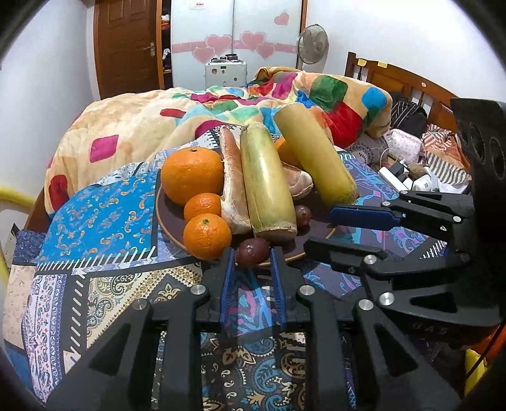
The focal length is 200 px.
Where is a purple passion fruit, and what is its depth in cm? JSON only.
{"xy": [251, 251], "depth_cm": 12.7}
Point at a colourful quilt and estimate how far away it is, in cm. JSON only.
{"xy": [158, 126], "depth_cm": 43.6}
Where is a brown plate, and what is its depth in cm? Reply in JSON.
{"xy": [164, 218], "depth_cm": 16.5}
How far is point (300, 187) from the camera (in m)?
0.168
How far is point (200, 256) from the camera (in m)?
0.123
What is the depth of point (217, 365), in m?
0.092
